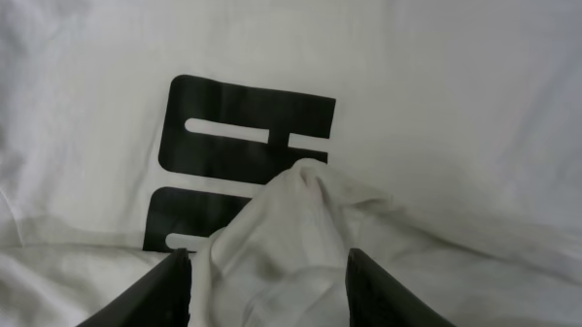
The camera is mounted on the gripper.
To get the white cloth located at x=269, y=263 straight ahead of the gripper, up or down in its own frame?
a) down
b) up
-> a
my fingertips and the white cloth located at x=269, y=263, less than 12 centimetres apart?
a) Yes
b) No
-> a
